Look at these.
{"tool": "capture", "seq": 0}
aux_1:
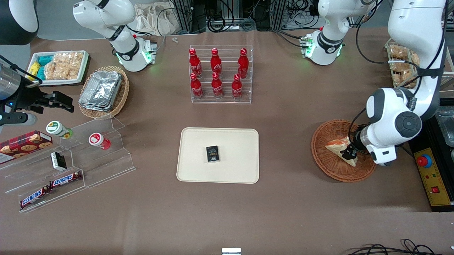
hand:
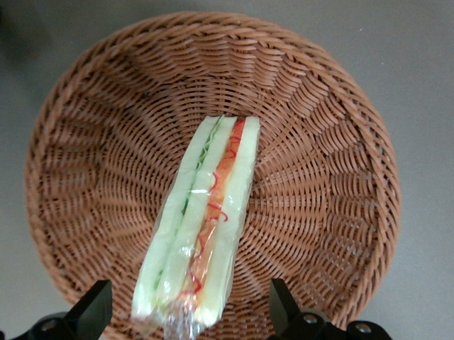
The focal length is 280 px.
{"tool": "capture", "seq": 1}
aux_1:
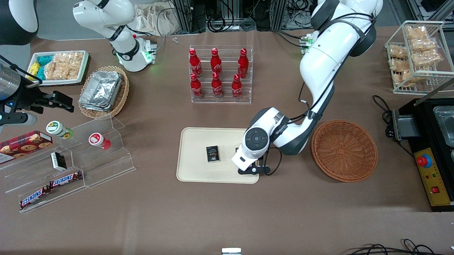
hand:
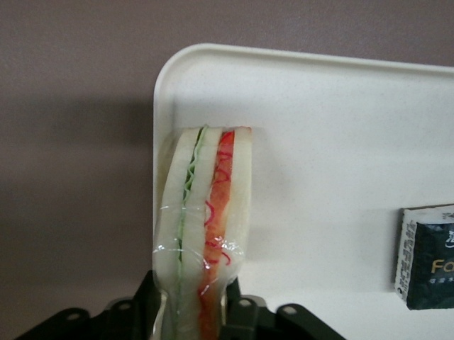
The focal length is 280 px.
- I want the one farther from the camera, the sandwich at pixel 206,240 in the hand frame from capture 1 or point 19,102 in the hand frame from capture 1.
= point 19,102 in the hand frame from capture 1
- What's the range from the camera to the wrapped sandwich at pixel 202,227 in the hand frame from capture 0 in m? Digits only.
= 0.163
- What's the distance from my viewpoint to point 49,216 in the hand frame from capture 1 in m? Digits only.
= 0.215
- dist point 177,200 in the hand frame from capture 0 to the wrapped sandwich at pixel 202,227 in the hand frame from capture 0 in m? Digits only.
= 0.025
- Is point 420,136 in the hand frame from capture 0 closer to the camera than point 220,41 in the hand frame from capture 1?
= No
